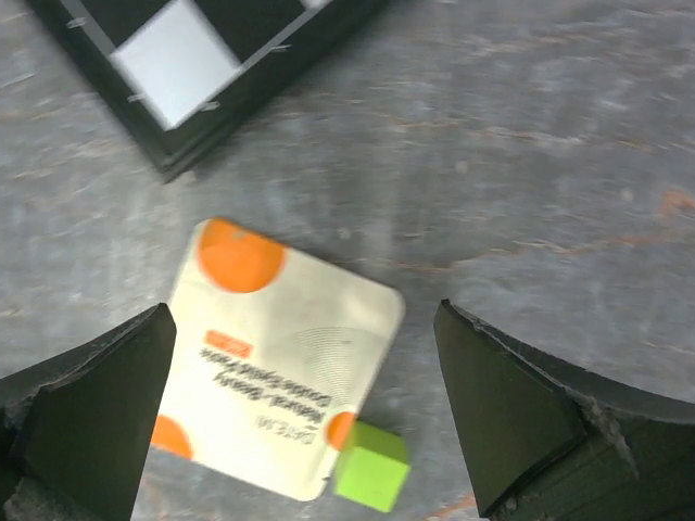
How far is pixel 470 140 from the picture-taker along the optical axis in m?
0.206

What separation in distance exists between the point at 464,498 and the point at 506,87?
0.621 ft

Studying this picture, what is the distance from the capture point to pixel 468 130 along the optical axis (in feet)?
0.672

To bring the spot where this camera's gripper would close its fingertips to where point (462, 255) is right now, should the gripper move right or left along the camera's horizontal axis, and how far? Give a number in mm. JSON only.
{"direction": "right", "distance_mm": 64}

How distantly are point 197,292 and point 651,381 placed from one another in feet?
0.692

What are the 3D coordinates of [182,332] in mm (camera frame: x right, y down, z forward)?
(-76, 33, 210)

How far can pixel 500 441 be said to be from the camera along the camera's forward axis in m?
0.104

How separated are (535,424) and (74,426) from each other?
0.085m

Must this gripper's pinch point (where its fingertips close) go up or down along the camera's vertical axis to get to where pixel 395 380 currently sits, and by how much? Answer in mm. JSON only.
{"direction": "down", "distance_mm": 38}

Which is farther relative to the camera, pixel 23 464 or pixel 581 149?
pixel 581 149

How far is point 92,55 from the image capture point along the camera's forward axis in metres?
0.173

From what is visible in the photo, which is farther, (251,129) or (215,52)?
(251,129)

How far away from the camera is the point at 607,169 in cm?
21.0

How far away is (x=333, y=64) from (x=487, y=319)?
130mm

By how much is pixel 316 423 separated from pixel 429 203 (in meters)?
0.114

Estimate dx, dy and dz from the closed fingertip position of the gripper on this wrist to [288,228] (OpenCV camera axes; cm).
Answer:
(-1.2, -3.1, 5.8)

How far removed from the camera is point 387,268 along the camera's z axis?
0.694 feet

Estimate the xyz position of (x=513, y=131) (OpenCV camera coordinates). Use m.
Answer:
(0.070, -0.055, 0.206)

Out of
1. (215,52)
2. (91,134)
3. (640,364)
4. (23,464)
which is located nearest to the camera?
(23,464)

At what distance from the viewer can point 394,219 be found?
209 mm

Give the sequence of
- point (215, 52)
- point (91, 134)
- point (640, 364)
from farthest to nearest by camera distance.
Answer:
point (640, 364) → point (91, 134) → point (215, 52)

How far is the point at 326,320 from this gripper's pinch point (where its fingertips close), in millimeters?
65

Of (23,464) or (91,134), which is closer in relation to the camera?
(23,464)

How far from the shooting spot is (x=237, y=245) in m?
0.206

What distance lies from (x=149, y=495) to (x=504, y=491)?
7.44 inches

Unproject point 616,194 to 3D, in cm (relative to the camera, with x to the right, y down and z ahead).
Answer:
(11.5, -2.8, 21.2)

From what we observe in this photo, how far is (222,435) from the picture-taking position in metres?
0.218
